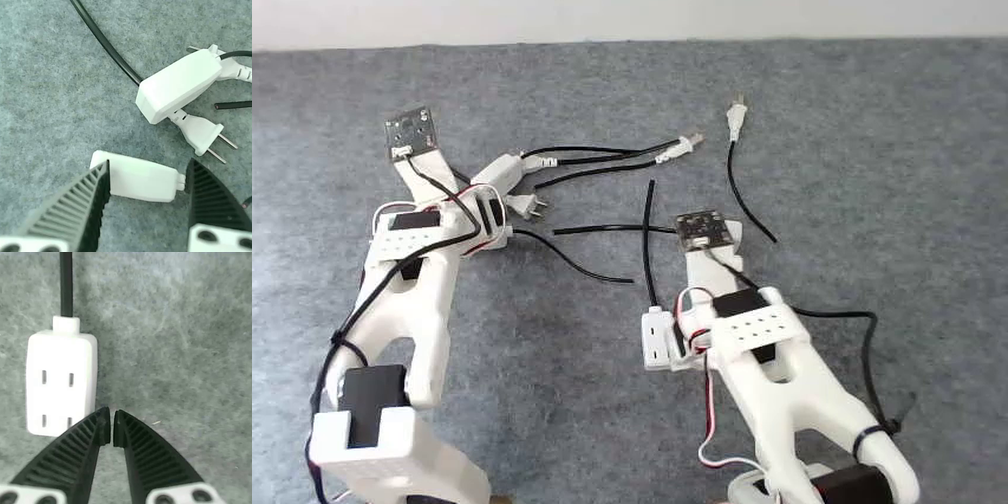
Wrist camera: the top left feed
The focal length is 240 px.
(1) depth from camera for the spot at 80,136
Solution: Approx. 6 inches
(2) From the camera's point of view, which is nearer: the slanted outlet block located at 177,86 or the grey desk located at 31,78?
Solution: The slanted outlet block
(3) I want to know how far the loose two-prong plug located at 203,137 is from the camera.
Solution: Approx. 6 inches
